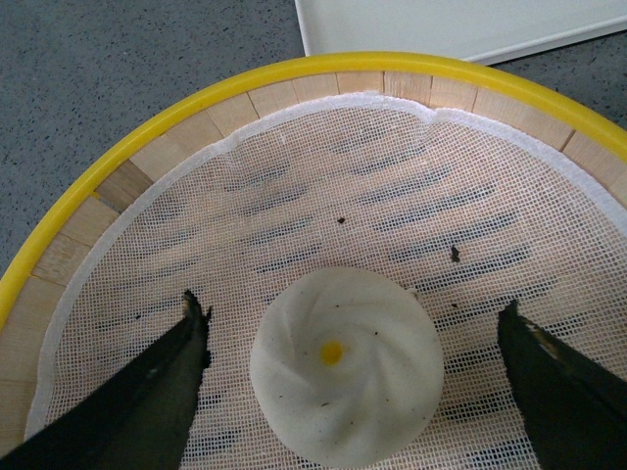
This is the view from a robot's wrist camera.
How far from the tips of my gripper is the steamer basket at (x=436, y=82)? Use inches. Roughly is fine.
4 inches, roughly.
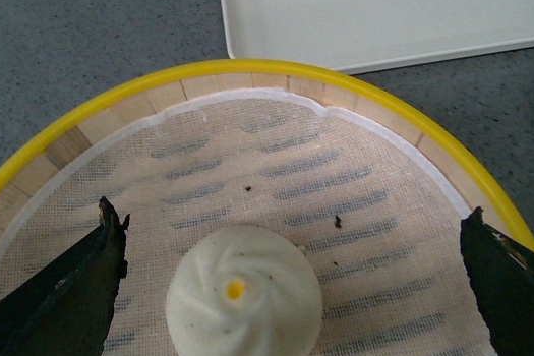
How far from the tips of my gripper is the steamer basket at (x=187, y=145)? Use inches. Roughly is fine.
4 inches, roughly.
